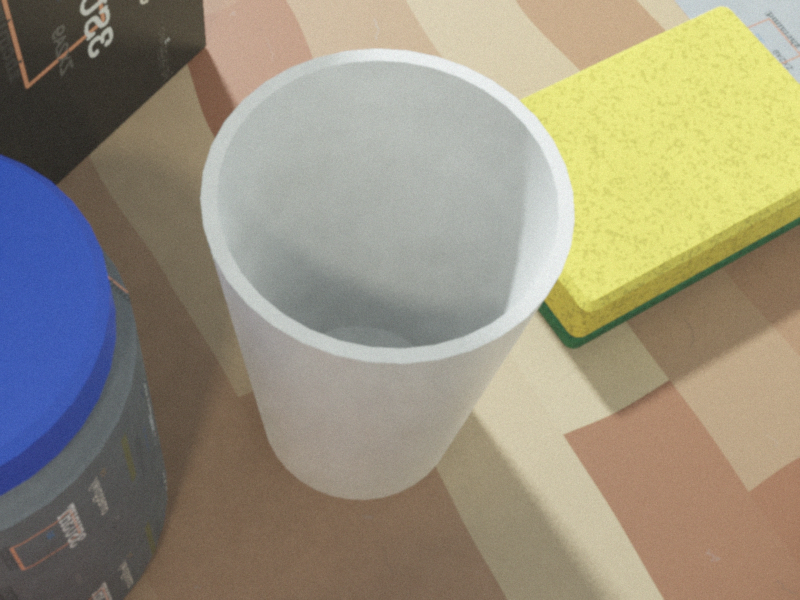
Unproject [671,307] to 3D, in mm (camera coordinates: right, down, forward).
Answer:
(77, 2, 359)

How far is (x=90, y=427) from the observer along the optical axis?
9.14 inches

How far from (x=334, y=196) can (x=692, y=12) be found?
4.360 ft

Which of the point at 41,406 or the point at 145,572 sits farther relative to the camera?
the point at 145,572

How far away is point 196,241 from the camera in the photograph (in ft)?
1.167

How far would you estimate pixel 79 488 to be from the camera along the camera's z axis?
23.4cm

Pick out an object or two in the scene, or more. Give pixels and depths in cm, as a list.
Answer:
- cup [380,255]: 31.7 cm

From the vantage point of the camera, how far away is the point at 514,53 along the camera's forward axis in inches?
15.69

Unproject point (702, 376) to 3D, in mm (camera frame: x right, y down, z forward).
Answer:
(83, 21, 349)

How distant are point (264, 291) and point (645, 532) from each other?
11.6 cm

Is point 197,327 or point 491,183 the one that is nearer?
point 491,183

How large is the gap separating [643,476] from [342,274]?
0.095m

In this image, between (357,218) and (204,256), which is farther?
(204,256)

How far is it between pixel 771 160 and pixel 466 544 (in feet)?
0.452

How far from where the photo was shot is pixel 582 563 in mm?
320

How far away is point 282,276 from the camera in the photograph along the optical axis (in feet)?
1.005

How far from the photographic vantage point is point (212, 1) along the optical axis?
0.398 metres

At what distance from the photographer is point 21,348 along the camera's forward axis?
22.0cm
